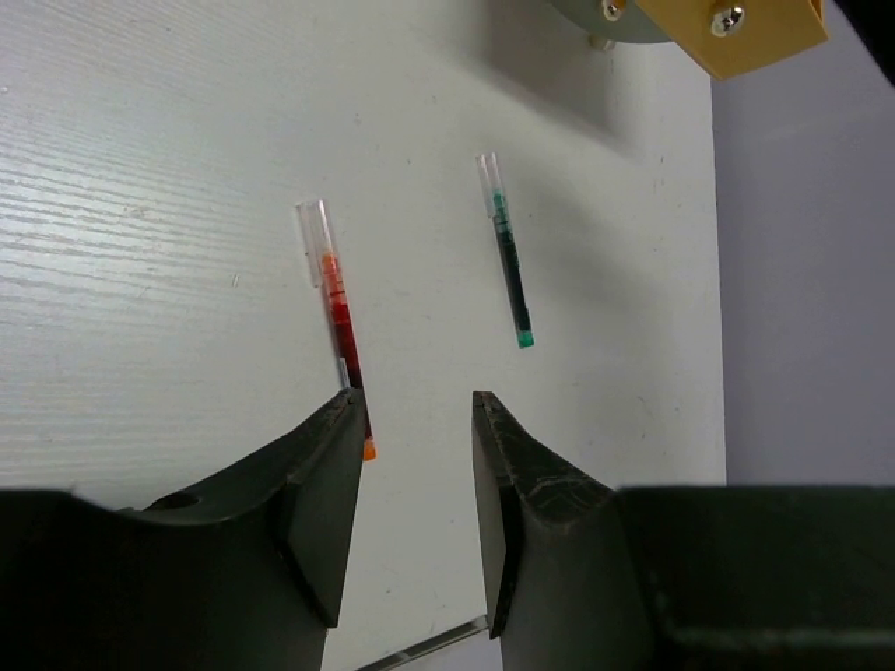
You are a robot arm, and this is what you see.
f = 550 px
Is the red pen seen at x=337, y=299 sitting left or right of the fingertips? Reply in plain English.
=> My answer: left.
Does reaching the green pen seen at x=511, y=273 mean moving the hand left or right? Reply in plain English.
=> From what I can see, right.
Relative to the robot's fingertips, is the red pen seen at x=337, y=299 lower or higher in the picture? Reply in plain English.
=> In the picture, the red pen seen at x=337, y=299 appears higher than the robot's fingertips.
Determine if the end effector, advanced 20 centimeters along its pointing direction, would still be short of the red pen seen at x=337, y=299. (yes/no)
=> no
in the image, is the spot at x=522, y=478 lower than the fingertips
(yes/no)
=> Yes.
